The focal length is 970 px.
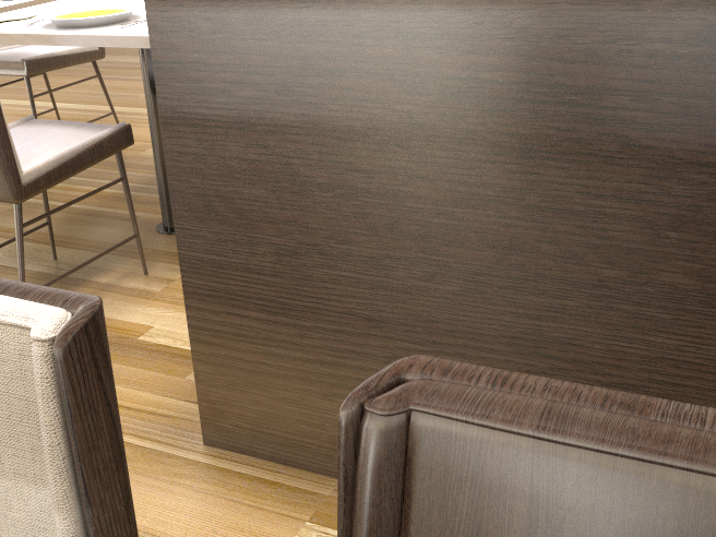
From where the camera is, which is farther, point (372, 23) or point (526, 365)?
point (526, 365)

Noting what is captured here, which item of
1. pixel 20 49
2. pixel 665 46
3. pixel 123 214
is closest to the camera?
pixel 665 46

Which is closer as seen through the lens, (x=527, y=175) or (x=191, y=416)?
(x=527, y=175)

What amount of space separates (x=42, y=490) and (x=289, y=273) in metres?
1.18

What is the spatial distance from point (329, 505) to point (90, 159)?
1318 mm

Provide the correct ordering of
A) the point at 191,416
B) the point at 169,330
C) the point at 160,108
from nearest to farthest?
the point at 160,108 → the point at 191,416 → the point at 169,330

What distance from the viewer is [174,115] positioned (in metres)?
1.81

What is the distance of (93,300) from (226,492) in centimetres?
138

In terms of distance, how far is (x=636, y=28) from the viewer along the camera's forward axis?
4.58ft

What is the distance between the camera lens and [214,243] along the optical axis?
1.88 meters

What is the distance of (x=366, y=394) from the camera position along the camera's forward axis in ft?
1.69

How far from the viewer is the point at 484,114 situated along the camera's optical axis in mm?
1542

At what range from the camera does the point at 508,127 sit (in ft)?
5.03

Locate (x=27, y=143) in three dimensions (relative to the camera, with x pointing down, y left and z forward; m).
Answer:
(-0.36, 0.94, 2.73)

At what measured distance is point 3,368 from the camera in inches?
25.1

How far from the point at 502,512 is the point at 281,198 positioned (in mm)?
1319

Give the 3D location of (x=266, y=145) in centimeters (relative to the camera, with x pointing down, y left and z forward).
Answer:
(-22, 16, 174)

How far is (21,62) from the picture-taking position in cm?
396

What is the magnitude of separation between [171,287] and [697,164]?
1838 mm

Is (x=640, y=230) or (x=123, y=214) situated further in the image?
(x=123, y=214)

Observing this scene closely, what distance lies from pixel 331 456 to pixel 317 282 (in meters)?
0.39

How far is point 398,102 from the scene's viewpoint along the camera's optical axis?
1.60 m

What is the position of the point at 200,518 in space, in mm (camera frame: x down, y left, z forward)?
(490, 309, 1870)
